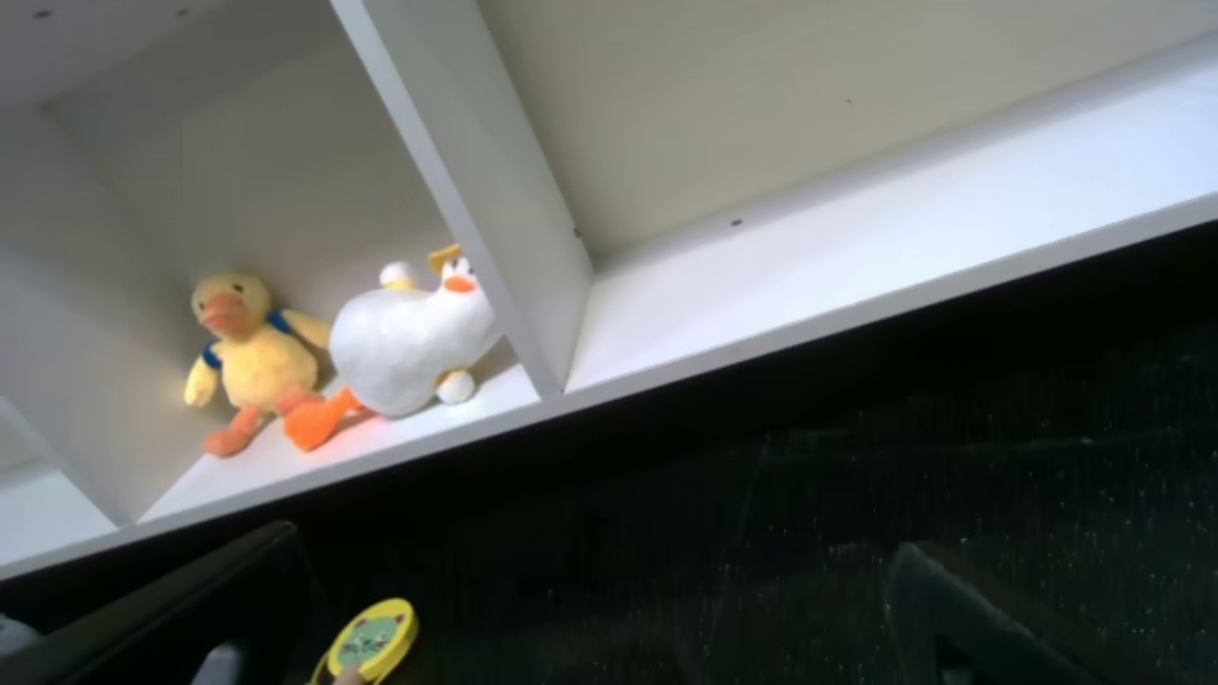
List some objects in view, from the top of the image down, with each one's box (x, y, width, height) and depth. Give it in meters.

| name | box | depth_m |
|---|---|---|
| white shelf | [567, 40, 651, 361] | 0.307 |
| white plush duck | [285, 245, 214, 204] | 0.355 |
| yellow plush duck | [185, 274, 144, 183] | 0.456 |
| white shelf | [141, 363, 398, 164] | 0.400 |
| white shelf | [0, 460, 116, 115] | 0.518 |
| yellow tape measure | [310, 599, 109, 86] | 0.338 |

